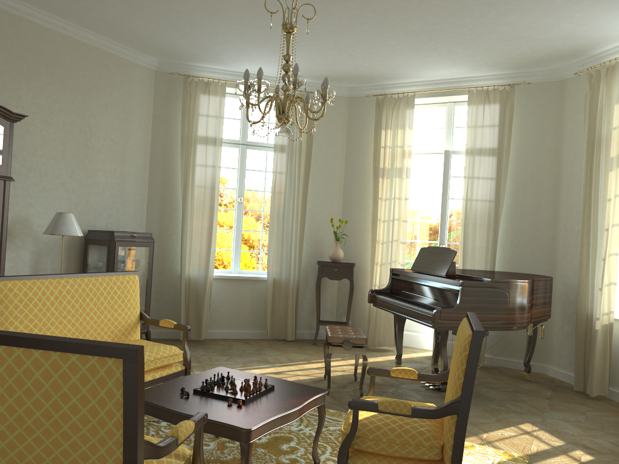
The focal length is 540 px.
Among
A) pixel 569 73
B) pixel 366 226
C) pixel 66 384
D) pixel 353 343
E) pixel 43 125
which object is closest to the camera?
pixel 66 384

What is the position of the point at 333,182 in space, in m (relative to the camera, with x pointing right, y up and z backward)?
(0.34, 0.71, -7.68)

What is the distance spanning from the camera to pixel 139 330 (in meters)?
4.42

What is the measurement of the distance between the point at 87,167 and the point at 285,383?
396cm

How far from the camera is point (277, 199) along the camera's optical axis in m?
7.33

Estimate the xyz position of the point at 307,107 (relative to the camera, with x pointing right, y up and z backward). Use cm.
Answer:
(-1, 85, -367)

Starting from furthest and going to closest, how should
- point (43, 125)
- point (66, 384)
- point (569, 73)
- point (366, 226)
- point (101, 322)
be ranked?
point (366, 226)
point (569, 73)
point (43, 125)
point (101, 322)
point (66, 384)

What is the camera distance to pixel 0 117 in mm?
4758

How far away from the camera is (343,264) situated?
283 inches

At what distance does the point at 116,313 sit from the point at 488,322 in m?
3.13

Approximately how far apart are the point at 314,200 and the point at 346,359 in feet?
7.63

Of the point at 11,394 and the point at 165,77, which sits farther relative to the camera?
the point at 165,77

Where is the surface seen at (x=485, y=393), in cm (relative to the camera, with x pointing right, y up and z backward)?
(176, -161, -535)

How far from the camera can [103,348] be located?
5.65 ft

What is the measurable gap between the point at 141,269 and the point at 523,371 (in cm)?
450

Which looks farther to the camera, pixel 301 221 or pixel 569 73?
pixel 301 221

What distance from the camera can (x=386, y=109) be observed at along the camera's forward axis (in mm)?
7203

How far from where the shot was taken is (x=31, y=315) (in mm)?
3565

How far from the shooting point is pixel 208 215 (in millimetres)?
6973

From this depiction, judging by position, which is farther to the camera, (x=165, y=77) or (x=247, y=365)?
(x=165, y=77)

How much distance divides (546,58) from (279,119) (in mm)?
3903

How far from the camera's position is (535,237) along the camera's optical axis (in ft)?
21.2

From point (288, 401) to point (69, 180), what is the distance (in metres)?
4.11
